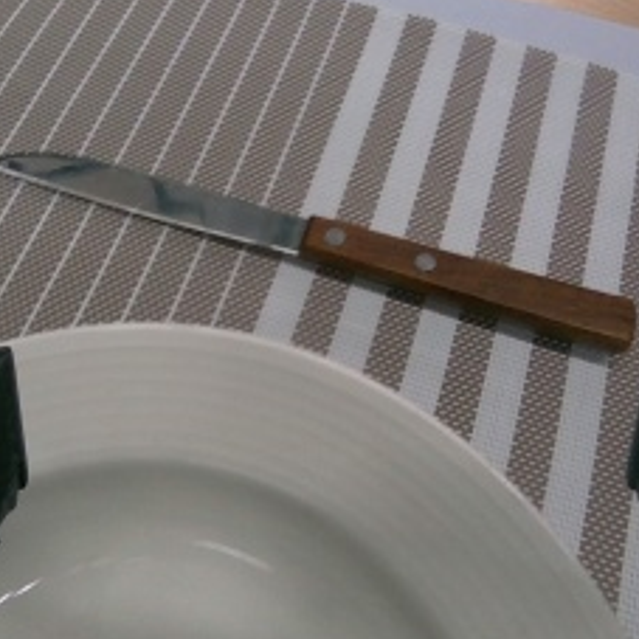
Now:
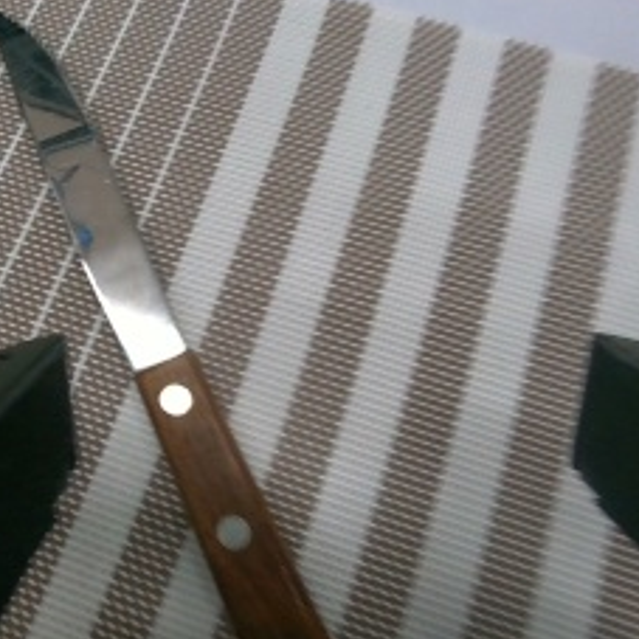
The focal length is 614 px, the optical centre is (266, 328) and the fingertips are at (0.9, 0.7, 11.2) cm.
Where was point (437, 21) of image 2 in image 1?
[480, 32]
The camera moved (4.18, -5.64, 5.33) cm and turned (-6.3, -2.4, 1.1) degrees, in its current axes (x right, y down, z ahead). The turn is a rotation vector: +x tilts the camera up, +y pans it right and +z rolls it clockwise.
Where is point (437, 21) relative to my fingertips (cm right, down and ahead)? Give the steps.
Same point in image 1: (480, 32)
Lens distortion: small
Corrected for the turn = (480, 32) rotated by (6.3, 2.4, -1.1) degrees = (517, -67)
Disparity in y = -67 − 21 = -88 px
Pixels from centre = -67 − 328 = -395 px
Depth = (focal length × move down − pixels from centre × move ahead) ÷ disparity = (614 × (-5.64) − (-395) × 5.33) ÷ (-88) = (-3462.96 − (-2105.35)) ÷ (-88) = -1357.61 ÷ (-88) = 15.4 cm
Right of the camera = (x − centre x) × depth ÷ focal length = (437 − 266) × 15.4 ÷ 614 = 4.3 cm
Down from the camera = (y − centre y) × depth ÷ focal length = (21 − 328) × 15.4 ÷ 614 = -7.7 cm
From the fingertips = (right, down, depth) − fingertips = (4.3, -7.7, 15.4) − (0.9, 0.7, 11.2) = (3.4, -8.4, 4.2) cm
Would the fingertips close on that exact spot? no
